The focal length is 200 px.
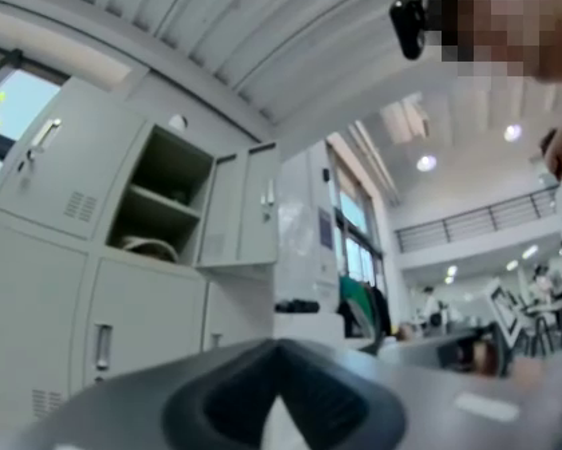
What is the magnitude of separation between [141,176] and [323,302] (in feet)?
5.754

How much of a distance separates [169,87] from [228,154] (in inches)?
40.75

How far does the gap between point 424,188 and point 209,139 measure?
6566 millimetres

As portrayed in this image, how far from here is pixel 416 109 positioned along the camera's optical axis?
11.544ft

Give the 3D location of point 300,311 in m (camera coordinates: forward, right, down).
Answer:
(0.874, 0.091, 0.395)

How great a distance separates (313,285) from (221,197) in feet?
4.597

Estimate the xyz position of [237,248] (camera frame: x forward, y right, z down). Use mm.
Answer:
(523, -115, 62)

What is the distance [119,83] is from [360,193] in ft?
17.353

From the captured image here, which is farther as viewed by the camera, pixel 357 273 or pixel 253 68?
pixel 357 273

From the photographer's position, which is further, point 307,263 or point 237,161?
point 307,263

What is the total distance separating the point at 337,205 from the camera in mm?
3450

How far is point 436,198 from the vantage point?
5245mm

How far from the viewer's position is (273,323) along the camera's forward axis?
0.703m

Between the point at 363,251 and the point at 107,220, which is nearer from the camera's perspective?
the point at 107,220

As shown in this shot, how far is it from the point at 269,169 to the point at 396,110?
462.3cm

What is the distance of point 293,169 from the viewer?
210.6 cm

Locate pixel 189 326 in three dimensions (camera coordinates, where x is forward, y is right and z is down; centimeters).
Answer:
(47.7, -24.8, 27.2)

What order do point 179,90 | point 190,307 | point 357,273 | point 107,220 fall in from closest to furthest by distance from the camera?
point 107,220 < point 190,307 < point 179,90 < point 357,273

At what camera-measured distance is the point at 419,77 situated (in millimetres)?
1036

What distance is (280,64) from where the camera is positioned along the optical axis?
129.8 centimetres

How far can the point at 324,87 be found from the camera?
1.465 metres

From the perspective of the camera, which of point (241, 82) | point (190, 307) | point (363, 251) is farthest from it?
point (363, 251)

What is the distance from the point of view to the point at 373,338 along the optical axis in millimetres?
1844
